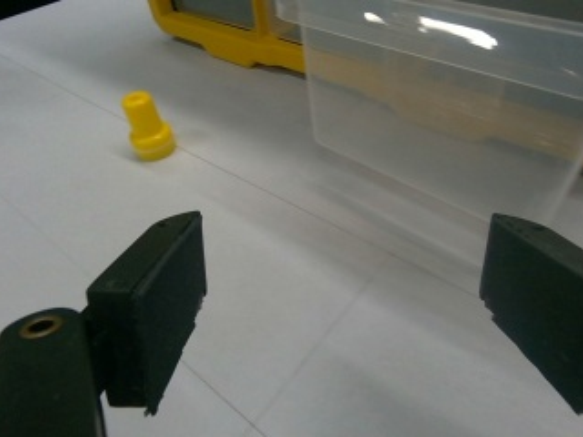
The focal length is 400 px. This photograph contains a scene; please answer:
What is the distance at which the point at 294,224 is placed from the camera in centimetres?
20.3

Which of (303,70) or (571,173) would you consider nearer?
(571,173)

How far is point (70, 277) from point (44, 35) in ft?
1.159

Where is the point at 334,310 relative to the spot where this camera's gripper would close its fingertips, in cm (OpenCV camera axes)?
(0.5, 3.2, 5.5)

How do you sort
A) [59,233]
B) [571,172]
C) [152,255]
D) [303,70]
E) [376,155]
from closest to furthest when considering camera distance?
[152,255] < [571,172] < [376,155] < [59,233] < [303,70]

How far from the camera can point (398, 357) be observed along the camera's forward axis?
0.490 ft

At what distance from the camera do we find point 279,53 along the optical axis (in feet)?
0.980

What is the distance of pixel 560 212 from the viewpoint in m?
0.190

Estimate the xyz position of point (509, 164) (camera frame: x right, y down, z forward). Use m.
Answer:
(0.080, -0.020, 0.141)

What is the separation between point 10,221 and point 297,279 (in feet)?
0.559

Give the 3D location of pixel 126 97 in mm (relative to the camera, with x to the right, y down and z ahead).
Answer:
(-97, -71, 236)

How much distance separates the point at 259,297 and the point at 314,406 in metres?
0.052

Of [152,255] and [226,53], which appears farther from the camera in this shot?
[226,53]

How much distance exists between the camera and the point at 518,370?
0.141 meters

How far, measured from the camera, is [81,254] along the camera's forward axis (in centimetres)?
20.5

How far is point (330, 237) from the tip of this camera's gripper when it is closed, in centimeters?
8.3

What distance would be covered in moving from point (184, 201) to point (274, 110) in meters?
0.100

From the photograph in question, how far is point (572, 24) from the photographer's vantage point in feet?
0.308

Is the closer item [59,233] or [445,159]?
[445,159]

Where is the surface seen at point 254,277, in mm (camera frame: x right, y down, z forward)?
(-17, 27, 183)

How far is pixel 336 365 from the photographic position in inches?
5.93

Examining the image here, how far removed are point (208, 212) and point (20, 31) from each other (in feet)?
1.272

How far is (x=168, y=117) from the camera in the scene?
11.35 inches

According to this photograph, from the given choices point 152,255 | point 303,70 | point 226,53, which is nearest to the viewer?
point 152,255

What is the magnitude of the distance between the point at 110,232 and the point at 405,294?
0.506 ft

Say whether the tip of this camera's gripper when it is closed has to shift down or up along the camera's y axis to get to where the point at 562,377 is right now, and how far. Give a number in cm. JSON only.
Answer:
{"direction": "down", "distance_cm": 2.4}

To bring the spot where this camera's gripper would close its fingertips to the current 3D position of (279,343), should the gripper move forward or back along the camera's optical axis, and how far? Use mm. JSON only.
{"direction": "forward", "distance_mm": 48}
